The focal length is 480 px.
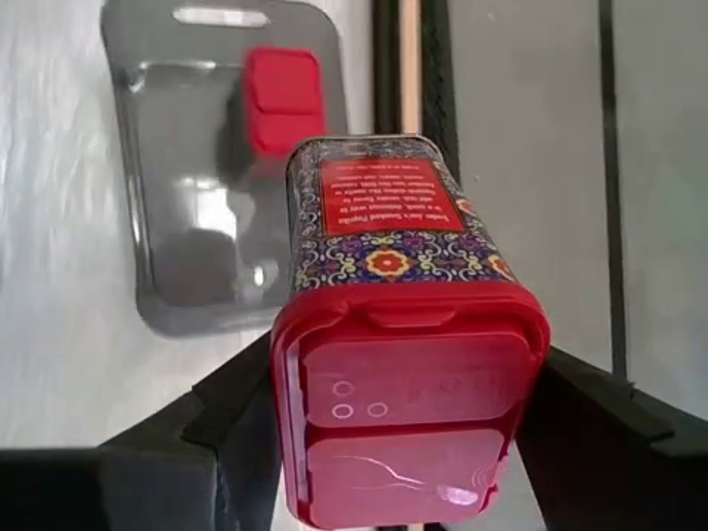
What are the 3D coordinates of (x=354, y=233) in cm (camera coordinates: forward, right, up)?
(9.1, 0.0, 0.6)

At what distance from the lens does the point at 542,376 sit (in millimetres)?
84

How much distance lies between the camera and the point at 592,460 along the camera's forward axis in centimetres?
7.1

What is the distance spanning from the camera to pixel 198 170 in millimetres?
359

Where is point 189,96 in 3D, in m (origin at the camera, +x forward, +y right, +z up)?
(0.358, -0.124, 0.127)

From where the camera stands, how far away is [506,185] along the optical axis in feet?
4.140

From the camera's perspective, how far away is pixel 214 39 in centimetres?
31.5

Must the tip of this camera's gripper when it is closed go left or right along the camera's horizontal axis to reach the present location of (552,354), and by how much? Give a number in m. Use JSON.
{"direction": "right", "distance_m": 0.028}

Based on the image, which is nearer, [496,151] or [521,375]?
[521,375]

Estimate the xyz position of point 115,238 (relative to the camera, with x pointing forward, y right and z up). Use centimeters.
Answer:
(33.6, -16.9, 1.9)

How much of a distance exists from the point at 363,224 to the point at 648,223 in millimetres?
1595

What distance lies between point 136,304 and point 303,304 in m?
0.303

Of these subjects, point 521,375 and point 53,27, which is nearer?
point 521,375

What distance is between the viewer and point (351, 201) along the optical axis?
0.331 ft

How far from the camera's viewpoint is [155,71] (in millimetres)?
338

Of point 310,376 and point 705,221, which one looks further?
point 705,221

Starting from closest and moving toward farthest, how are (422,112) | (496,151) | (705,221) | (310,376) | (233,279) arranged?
(310,376)
(233,279)
(422,112)
(496,151)
(705,221)

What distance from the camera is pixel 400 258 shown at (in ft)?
0.277

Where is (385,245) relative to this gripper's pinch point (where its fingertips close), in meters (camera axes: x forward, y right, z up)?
(-0.022, -0.004, 0.023)

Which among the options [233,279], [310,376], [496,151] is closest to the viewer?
[310,376]

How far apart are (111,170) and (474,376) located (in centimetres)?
33.1

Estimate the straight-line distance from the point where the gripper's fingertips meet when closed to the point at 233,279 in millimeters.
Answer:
277

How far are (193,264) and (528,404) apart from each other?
308 millimetres

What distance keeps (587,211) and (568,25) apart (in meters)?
0.538

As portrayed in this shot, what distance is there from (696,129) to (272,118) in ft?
5.601

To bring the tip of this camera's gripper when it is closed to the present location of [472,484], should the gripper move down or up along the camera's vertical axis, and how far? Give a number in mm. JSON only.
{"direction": "down", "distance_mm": 24}

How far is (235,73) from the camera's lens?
35.9 centimetres
